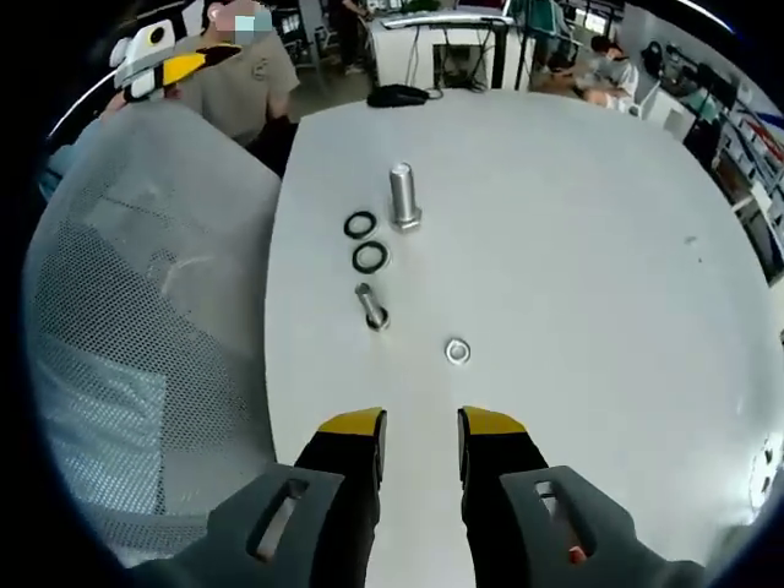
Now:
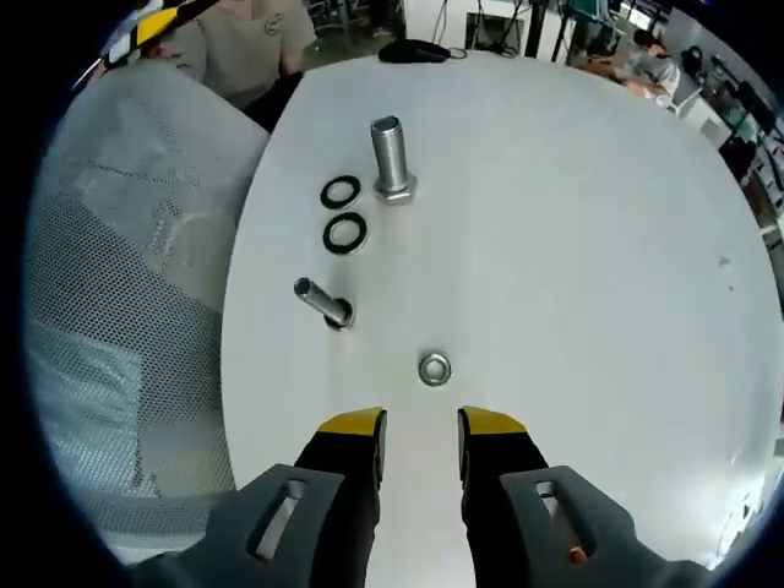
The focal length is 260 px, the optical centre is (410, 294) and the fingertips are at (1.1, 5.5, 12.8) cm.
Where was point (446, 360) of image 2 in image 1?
[466, 344]
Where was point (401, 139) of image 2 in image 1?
[413, 180]
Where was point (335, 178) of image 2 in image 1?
[353, 213]
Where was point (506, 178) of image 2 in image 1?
[493, 202]
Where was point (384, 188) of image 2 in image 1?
[398, 219]
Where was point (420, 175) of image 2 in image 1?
[424, 207]
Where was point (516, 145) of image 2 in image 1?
[499, 173]
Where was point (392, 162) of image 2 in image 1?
[405, 198]
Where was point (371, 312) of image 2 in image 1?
[402, 315]
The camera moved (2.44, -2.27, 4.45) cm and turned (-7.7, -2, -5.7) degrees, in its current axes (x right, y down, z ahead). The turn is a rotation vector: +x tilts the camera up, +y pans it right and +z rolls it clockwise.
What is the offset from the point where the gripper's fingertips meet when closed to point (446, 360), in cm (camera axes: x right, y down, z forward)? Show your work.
Same point in image 1: (466, 344)
Lens distortion: small
With the camera's turn undone = (466, 344) rotated by (7.7, 2, 5.7) degrees = (471, 314)
Disparity in y = 314 − 360 = -46 px
Pixels from centre = 314 − 294 = 20 px
Depth = (focal length × move down − pixels from centre × move ahead) / disparity = (260 × (-2.27) − 20 × 4.45) / (-46) = (-590.2 − 89) / (-46) = -679.2 / (-46) = 14.8 cm
Right of the camera ≈ 2.1 cm
Down from the camera ≈ 3.9 cm
Offset = (right, down, depth) − fingertips = (2.1, 3.9, 14.8) − (1.1, 5.5, 12.8) = (1.0, -1.6, 2.0) cm
If I closed now, would that point be between the fingertips? no
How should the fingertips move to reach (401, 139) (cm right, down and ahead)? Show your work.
Same point in image 1: (413, 180)
Lens distortion: too large to triangulate
Depth ≈ 13.7 cm
Right of the camera ≈ -0.6 cm
Down from the camera ≈ -9.4 cm
Offset = (right, down, depth) − fingertips = (-0.6, -9.4, 13.7) − (1.1, 5.5, 12.8) = (-1.7, -14.9, 0.9) cm
If I closed now, would that point be between the fingertips? no
